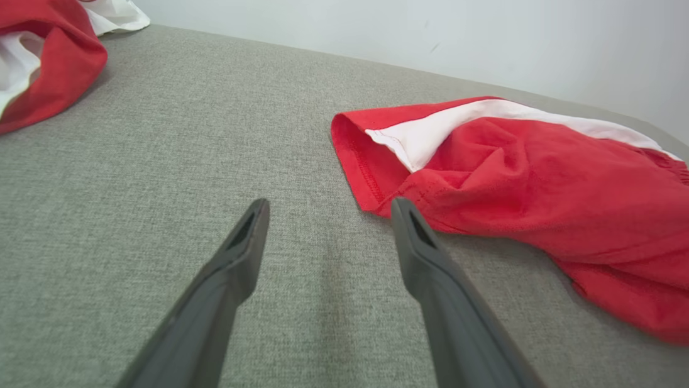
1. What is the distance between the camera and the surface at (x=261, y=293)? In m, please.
0.128 metres
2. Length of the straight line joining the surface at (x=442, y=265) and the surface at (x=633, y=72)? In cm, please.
86.0 centimetres
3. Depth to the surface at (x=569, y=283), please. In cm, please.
17.6 centimetres
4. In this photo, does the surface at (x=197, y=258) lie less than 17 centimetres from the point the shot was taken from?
yep
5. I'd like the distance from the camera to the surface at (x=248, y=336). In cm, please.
11.7 centimetres
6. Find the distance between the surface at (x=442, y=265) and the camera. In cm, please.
7.7 centimetres
